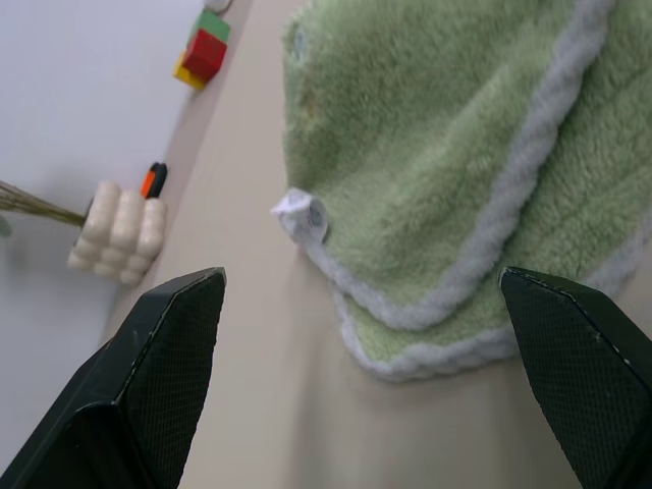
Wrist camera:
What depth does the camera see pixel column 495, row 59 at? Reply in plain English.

Pixel column 495, row 59 lies at roughly 9.1 centimetres from the camera.

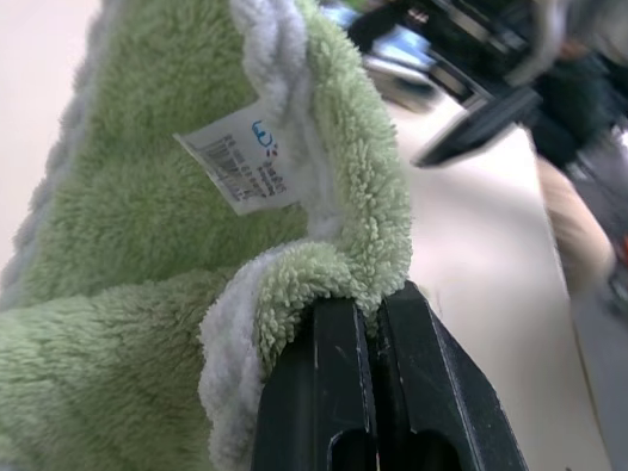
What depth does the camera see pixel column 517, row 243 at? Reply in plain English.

Pixel column 517, row 243 lies at roughly 33.4 centimetres from the camera.

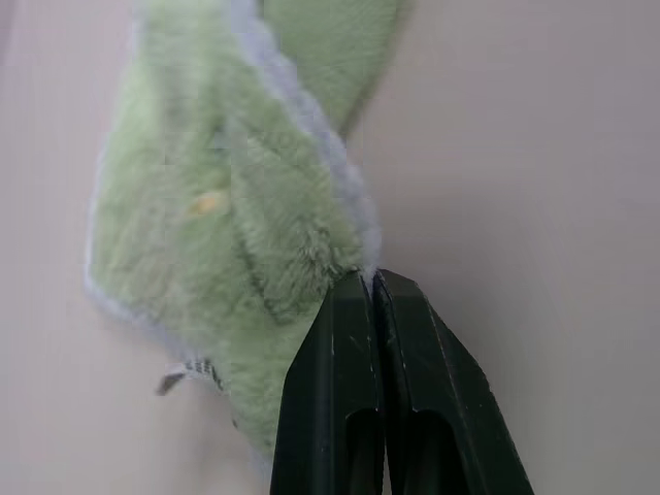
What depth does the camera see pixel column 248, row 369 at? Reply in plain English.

Pixel column 248, row 369 lies at roughly 9.4 centimetres from the camera.

